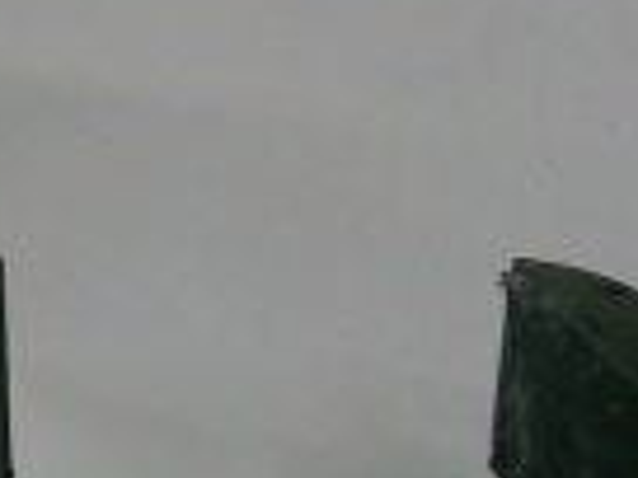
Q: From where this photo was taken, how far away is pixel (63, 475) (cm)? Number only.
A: 15.9
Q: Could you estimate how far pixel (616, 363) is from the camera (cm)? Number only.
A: 8.3
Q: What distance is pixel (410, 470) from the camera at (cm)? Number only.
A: 15.6
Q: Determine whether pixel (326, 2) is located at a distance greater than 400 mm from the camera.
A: nope
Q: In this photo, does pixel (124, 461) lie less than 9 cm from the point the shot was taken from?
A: nope
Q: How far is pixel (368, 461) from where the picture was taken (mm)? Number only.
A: 158
